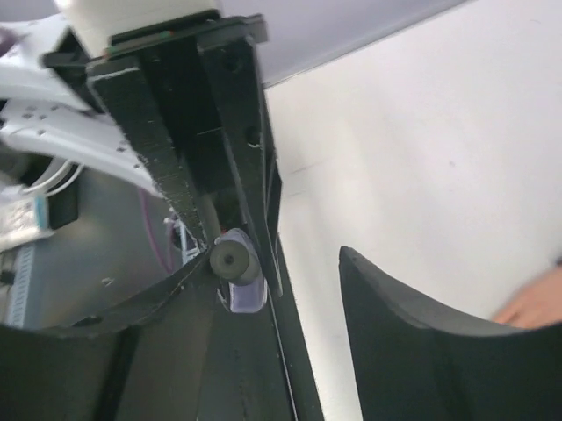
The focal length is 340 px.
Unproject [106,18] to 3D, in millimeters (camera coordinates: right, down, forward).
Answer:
(-72, -80, 139)

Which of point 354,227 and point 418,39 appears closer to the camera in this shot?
point 354,227

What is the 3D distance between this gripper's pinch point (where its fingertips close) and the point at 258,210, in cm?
2.7

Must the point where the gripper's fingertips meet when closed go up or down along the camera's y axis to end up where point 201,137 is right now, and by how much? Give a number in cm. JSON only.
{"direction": "up", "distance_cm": 5.8}

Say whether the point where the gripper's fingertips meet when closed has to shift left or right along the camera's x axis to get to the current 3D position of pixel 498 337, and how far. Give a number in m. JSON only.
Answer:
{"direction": "right", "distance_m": 0.028}

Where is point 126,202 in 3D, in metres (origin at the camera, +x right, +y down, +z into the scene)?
(-0.298, -0.024, 0.651)

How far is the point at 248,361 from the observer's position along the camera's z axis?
0.457 meters

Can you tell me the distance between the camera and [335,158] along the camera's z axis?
554mm

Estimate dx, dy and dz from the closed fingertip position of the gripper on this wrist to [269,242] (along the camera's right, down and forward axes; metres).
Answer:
(-0.005, -0.004, 0.019)

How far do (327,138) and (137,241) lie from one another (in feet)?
1.236

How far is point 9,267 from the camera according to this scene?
680 millimetres

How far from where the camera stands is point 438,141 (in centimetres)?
50.7

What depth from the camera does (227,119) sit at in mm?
151

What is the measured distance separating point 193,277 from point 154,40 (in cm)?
10.0

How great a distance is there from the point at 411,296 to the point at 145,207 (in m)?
0.600

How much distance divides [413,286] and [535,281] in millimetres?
130

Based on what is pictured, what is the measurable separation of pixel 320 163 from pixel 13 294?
62.8cm

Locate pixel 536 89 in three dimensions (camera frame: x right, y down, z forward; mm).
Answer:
(369, -183, 492)

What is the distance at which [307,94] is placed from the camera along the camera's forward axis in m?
0.631

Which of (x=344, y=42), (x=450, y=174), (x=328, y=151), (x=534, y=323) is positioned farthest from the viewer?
(x=344, y=42)

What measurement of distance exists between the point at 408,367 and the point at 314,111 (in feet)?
1.907

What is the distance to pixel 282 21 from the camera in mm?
636

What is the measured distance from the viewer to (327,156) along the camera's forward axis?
56.0cm

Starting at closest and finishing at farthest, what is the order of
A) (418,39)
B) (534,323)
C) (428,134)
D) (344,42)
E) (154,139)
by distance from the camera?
(154,139), (534,323), (428,134), (418,39), (344,42)

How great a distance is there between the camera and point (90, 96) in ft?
0.892

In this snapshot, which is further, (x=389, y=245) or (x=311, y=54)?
(x=311, y=54)

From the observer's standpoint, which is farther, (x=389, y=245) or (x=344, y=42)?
(x=344, y=42)
